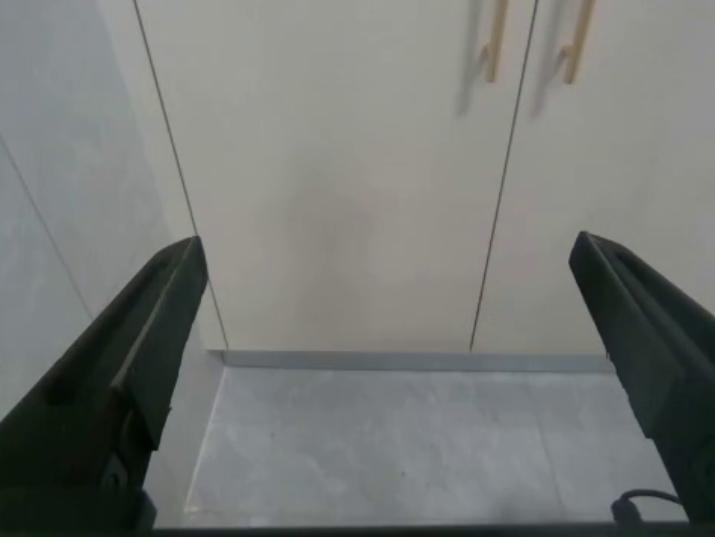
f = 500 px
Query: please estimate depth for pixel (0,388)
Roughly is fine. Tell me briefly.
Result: The camera is 37 cm from pixel (0,388).
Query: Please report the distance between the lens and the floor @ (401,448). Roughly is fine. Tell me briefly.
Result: The floor @ (401,448) sits about 81 cm away.
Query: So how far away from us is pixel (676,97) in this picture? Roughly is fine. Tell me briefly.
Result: Depth: 56 cm.
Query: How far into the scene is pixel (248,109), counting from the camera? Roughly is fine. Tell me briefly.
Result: I'd estimate 57 cm.
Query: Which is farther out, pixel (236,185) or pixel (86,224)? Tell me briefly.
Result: Pixel (236,185) is the more distant one.
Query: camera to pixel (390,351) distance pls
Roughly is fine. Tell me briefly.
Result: Its depth is about 82 cm.
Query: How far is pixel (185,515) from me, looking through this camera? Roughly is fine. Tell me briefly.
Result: About 73 cm from the camera.
